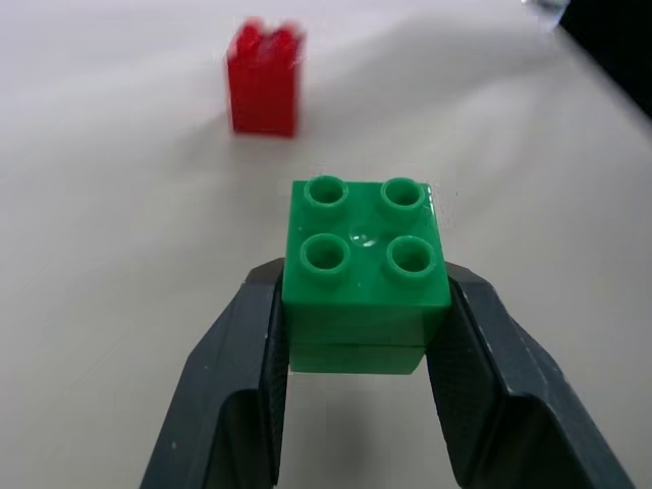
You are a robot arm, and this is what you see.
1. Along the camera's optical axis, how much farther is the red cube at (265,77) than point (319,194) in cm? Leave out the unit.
9.8
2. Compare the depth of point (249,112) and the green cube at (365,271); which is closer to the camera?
green cube at (365,271)
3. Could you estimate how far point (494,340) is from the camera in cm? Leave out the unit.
6.3
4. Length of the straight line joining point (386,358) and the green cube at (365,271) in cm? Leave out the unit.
2.6
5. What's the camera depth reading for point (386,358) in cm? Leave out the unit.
9.0
